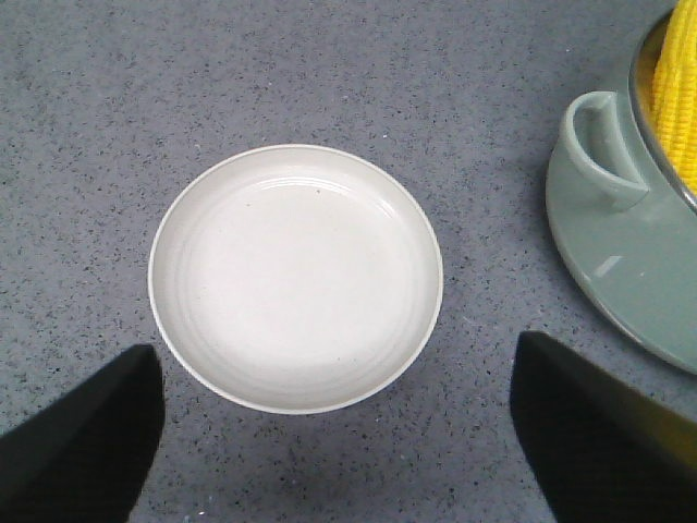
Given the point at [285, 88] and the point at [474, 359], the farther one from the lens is the point at [285, 88].
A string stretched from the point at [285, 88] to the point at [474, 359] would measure 269 millimetres.
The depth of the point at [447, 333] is 371 millimetres.
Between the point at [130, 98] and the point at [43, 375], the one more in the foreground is the point at [43, 375].
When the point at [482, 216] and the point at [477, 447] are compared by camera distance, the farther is the point at [482, 216].
